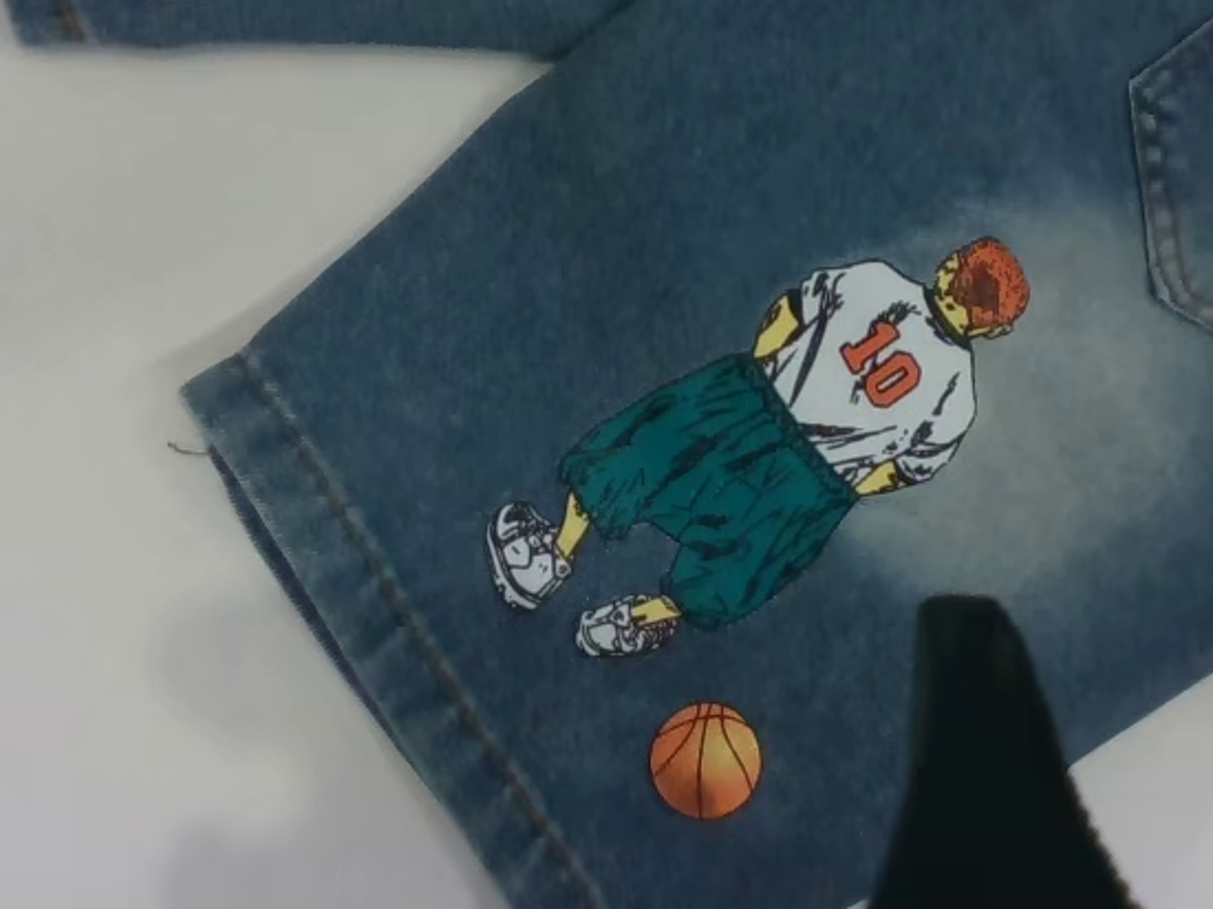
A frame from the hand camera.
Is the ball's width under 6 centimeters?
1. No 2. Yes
2
